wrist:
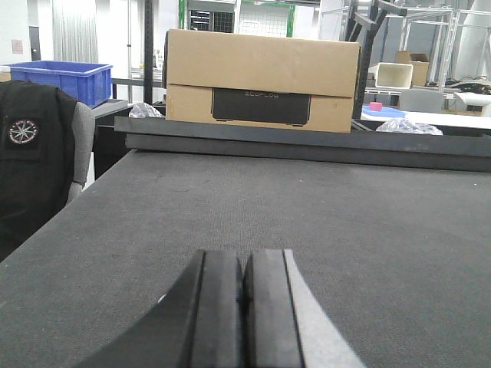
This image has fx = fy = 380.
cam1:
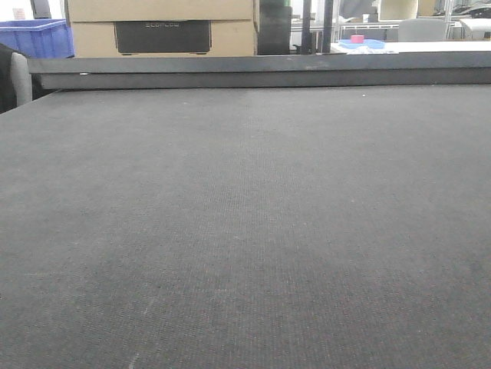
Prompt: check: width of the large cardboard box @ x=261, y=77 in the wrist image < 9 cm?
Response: No.

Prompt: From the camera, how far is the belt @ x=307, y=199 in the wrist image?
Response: 67.7 cm.

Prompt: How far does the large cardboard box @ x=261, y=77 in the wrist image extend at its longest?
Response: 47.3 cm.

